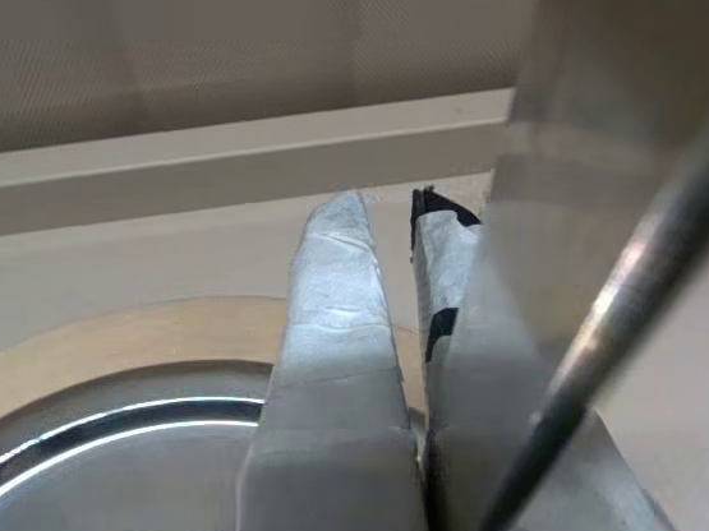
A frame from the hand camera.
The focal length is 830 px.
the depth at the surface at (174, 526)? about 0.224 meters
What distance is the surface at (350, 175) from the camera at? about 0.283 meters
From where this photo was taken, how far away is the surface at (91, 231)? about 0.280 meters
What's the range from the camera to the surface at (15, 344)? about 0.252 meters
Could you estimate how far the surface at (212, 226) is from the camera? about 0.282 meters
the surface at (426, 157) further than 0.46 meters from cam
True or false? false
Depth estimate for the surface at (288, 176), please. about 0.280 meters
